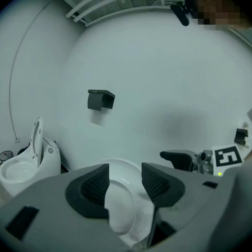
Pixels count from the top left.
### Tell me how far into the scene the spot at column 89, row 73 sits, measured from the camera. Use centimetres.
60.5 centimetres.

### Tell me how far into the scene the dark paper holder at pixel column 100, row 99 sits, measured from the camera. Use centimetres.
44.5 centimetres.

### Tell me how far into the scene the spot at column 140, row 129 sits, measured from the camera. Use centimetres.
48.2 centimetres.

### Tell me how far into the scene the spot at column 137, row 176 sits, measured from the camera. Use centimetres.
21.7 centimetres.

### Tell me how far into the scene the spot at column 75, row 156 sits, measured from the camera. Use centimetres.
73.0 centimetres.

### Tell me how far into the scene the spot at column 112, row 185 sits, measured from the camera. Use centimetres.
24.4 centimetres.

